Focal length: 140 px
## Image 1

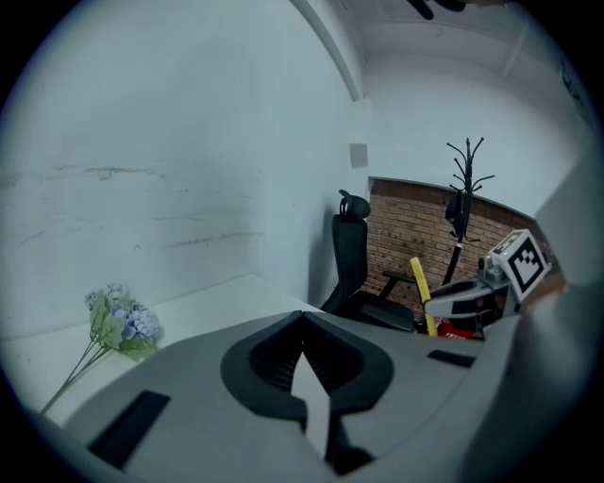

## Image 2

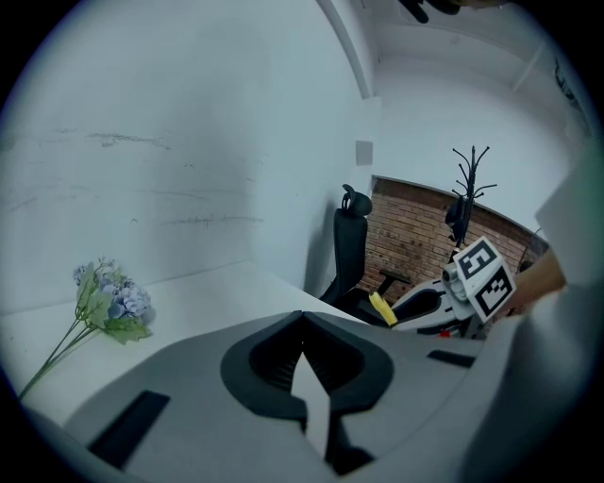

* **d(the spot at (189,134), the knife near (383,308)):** 49 cm
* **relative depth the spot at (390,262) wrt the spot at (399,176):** 28 cm
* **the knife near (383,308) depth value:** 19 cm
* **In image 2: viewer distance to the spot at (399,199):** 125 cm
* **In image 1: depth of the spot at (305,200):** 69 cm
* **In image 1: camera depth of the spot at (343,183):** 113 cm
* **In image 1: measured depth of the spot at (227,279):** 41 cm
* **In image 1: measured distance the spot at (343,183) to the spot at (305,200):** 62 cm
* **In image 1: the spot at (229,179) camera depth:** 35 cm
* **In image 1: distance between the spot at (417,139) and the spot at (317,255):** 140 cm
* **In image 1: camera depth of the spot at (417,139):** 92 cm
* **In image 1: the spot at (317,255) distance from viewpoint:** 97 cm
